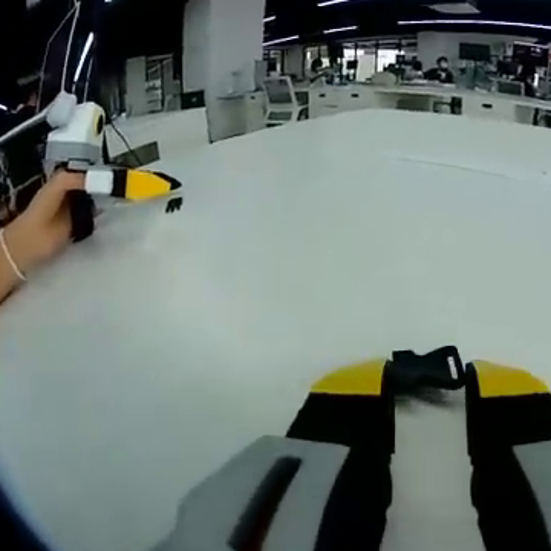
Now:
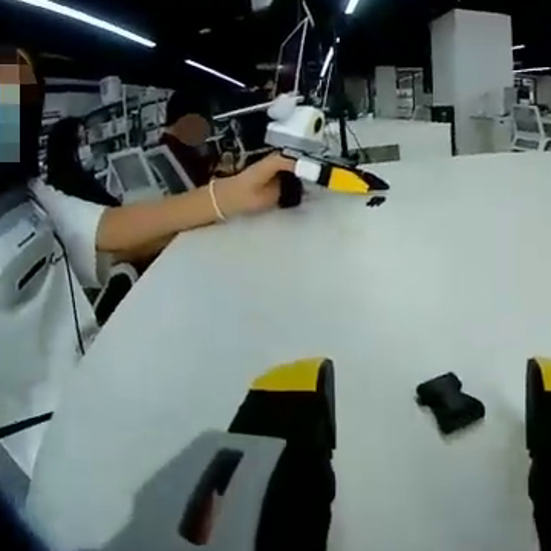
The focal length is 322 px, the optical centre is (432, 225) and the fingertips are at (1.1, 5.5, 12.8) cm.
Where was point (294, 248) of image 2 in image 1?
[106, 282]
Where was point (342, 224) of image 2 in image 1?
[145, 240]
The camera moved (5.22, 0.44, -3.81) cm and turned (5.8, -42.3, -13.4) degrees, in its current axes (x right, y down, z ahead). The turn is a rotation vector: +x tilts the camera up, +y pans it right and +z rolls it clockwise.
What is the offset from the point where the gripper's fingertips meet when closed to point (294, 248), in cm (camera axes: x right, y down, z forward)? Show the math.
Match in image 1: (106, 282)
Lens distortion: too large to triangulate
Depth by eye ≈ 30.3 cm
Right of the camera ≈ -13.9 cm
Down from the camera ≈ 2.4 cm
From the fingertips = (right, down, depth) − fingertips = (-13.9, 2.4, 30.3) − (1.1, 5.5, 12.8) = (-15.0, -3.1, 17.5) cm
Between the fingers? no
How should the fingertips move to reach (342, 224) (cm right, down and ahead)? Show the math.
Match in image 1: (145, 240)
Lens distortion: too large to triangulate
Depth by eye ≈ 36.4 cm
Right of the camera ≈ -10.5 cm
Down from the camera ≈ -0.1 cm
From the fingertips = (right, down, depth) − fingertips = (-10.5, -0.1, 36.4) − (1.1, 5.5, 12.8) = (-11.6, -5.6, 23.6) cm
Between the fingers? no
